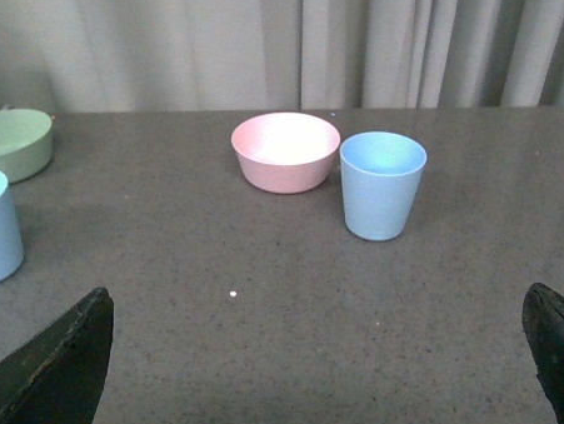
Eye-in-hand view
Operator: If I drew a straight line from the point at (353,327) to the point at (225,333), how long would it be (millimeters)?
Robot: The straight-line distance between the point at (353,327) and the point at (225,333) is 99 millimeters.
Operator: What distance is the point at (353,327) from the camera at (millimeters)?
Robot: The distance from the camera to the point at (353,327) is 393 millimeters.
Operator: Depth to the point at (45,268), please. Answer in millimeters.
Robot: In this image, the depth of the point at (45,268) is roughly 451 millimeters.
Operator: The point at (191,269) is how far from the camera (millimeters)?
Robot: The distance between the lens and the point at (191,269) is 447 millimeters.
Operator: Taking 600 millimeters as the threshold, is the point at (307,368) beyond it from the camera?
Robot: no
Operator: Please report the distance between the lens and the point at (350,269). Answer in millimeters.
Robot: The z-distance from the camera to the point at (350,269) is 447 millimeters.
